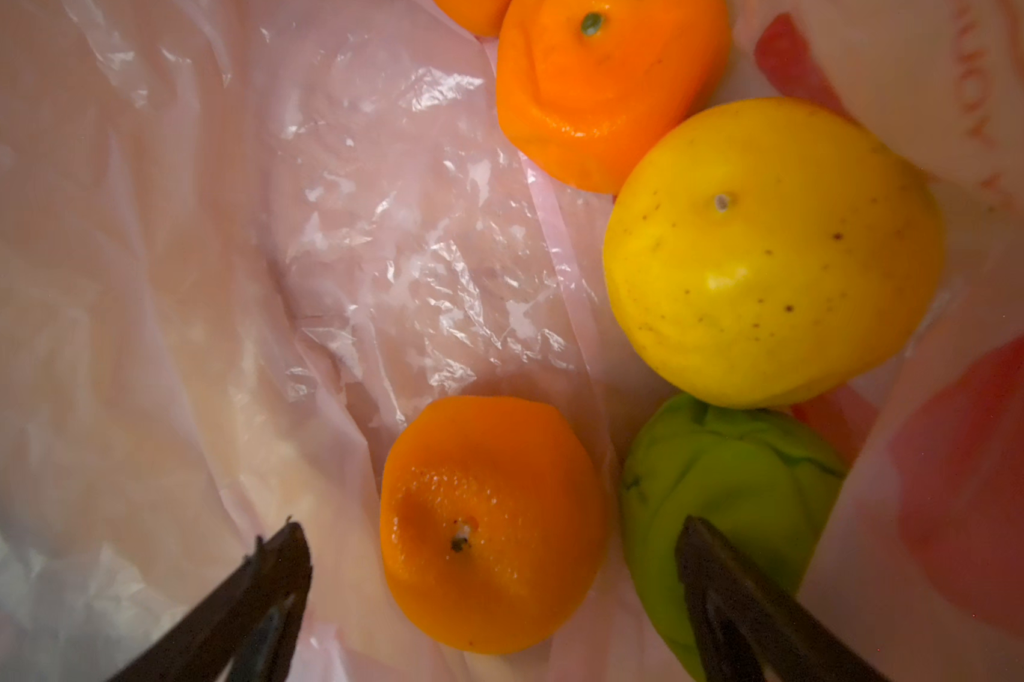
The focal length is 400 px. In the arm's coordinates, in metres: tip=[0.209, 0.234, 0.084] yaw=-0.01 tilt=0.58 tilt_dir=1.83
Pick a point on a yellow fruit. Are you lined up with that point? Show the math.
Yellow fruit: at (769, 247)
Spot straight below the gripper: (514, 508)
Offset right in the picture ≈ 0.059 m
Offset up in the picture ≈ 0.064 m
Picture right, in the arm's axes = (cos(yaw), sin(yaw)) = (cos(-0.01), sin(-0.01)) = (1.000, -0.010)
Picture up, in the arm's axes = (-sin(yaw), cos(yaw)) = (0.010, 1.000)
Move = offset right × picture right + offset up × picture up = 0.059 × (1.000, -0.010) + 0.064 × (0.010, 1.000) = (0.060, 0.063) m
New position = tip + move = (0.209, 0.234) + (0.060, 0.063) = (0.269, 0.297) m
Distance to move = √(0.060² + 0.063²) = 0.087 m
Lined up (within 0.02 m)? 0.087 ≥ 0.02, so no
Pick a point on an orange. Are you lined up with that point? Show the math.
Orange: at (490, 524)
Spot straight below the gripper: (514, 508)
Offset right in the picture ≈ -0.007 m
Offset up in the picture ≈ -0.005 m
Picture right, in the arm's axes = (cos(yaw), sin(yaw)) = (cos(-0.01), sin(-0.01)) = (1.000, -0.010)
Picture up, in the arm's axes = (-sin(yaw), cos(yaw)) = (0.010, 1.000)
Move = offset right × picture right + offset up × picture up = -0.007 × (1.000, -0.010) + (-0.005) × (0.010, 1.000) = (-0.007, -0.005) m
New position = tip + move = (0.209, 0.234) + (-0.007, -0.005) = (0.202, 0.229) m
Distance to move = √((-0.007)² + (-0.005)²) = 0.009 m
Lined up (within 0.02 m)? 0.009 < 0.02, so yes
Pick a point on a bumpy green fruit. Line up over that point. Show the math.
Bumpy green fruit: at (739, 473)
Spot straight below the gripper: (514, 508)
Offset right in the picture ≈ 0.059 m
Offset up in the picture ≈ 0.014 m
Picture right, in the arm's axes = (cos(yaw), sin(yaw)) = (cos(-0.01), sin(-0.01)) = (1.000, -0.010)
Picture up, in the arm's axes = (-sin(yaw), cos(yaw)) = (0.010, 1.000)
Move = offset right × picture right + offset up × picture up = 0.059 × (1.000, -0.010) + 0.014 × (0.010, 1.000) = (0.059, 0.013) m
New position = tip + move = (0.209, 0.234) + (0.059, 0.013) = (0.268, 0.247) m
Distance to move = √(0.059² + 0.013²) = 0.060 m
Lined up before the move (within 0.02 m)? 0.060 ≥ 0.02, so no
